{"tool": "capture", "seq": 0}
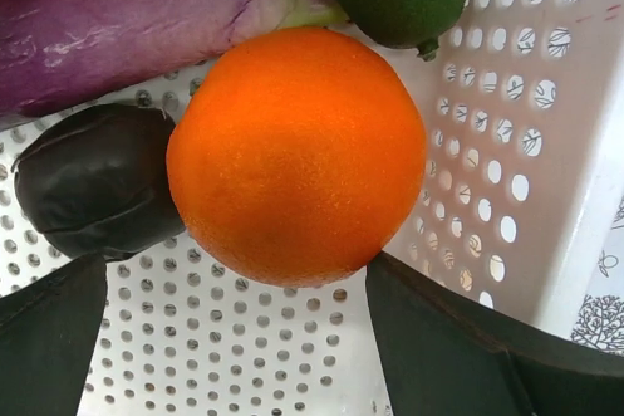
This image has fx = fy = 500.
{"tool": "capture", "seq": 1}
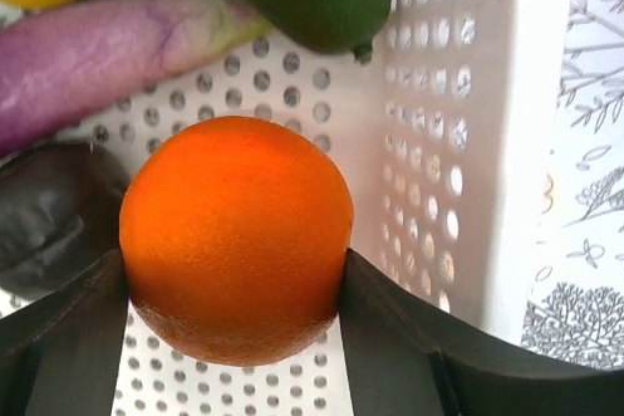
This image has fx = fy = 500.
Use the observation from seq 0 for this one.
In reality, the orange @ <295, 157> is 2.6in wide.
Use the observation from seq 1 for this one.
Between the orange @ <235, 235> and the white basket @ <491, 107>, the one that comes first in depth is the white basket.
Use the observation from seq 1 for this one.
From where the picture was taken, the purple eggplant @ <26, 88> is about 5.9in away.
